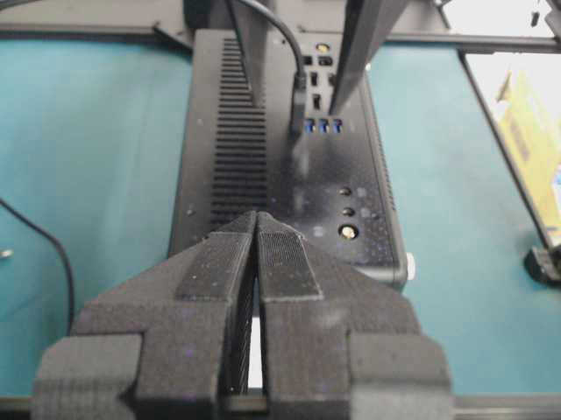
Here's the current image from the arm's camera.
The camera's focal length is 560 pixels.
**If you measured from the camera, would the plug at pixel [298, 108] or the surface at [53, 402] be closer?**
The surface at [53, 402]

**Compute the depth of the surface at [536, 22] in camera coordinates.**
83.6 centimetres

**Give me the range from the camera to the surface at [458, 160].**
61.1 centimetres

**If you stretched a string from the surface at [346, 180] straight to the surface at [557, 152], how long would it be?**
45.4 centimetres

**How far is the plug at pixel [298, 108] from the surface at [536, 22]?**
67.7 centimetres

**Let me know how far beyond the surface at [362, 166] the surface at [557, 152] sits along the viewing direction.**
33.3 centimetres

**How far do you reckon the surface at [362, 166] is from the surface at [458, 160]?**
32.9 centimetres

